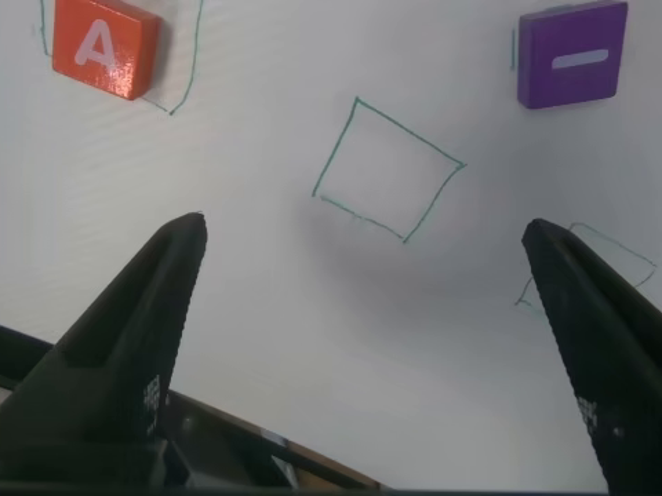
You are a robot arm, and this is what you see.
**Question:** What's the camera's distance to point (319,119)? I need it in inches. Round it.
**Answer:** About 7 inches.

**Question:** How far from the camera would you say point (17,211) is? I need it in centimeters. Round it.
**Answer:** About 21 centimeters.

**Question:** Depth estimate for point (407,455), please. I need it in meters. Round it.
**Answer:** About 0.29 meters.

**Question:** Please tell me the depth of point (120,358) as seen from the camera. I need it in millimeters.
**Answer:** About 78 millimeters.

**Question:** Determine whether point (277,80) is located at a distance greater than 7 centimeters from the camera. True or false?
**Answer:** True.

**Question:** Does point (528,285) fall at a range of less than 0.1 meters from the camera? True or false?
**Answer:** False.

